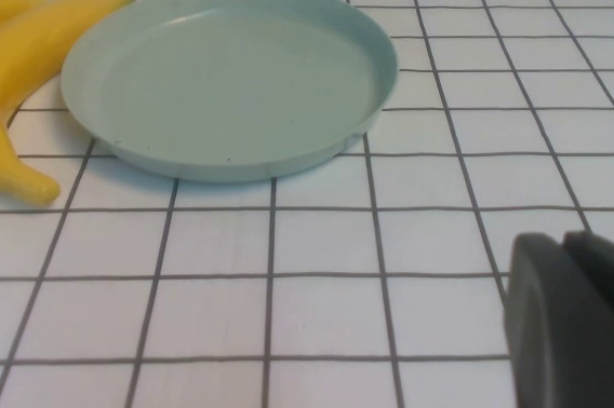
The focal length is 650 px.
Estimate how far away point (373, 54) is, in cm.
40.6
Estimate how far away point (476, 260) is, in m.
0.29
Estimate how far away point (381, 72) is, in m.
0.39
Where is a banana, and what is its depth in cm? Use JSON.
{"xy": [24, 51], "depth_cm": 36.6}
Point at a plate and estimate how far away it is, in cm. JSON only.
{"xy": [215, 81], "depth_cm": 39.0}
